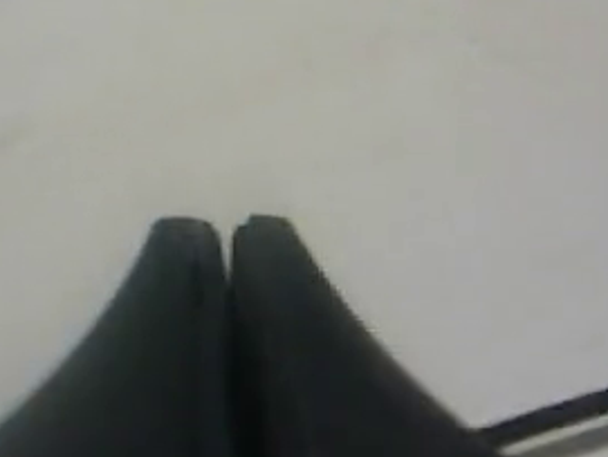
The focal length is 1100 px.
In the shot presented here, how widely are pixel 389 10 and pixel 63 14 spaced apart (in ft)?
0.413

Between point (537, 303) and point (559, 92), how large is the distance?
0.071 m

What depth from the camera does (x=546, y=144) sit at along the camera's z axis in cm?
36.0

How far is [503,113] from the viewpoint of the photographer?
36.6 centimetres

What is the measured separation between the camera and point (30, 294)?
37.6 cm

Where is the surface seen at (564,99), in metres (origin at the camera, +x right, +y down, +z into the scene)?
(0.085, -0.042, 0.364)

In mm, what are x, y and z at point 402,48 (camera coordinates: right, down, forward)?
(35, -62, 381)

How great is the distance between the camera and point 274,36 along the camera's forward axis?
0.393 meters

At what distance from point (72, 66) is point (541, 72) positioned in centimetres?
16.9

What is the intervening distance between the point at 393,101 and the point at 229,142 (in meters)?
0.058

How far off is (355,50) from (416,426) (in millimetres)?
310

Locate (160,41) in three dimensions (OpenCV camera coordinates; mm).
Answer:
(-53, -69, 402)

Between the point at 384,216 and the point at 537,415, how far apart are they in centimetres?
7.6

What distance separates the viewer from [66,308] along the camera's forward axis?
37.1cm

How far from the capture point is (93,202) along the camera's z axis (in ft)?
1.257

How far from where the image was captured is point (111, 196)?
0.383 meters

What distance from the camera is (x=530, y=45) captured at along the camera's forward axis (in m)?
0.373

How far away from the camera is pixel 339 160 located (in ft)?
1.218
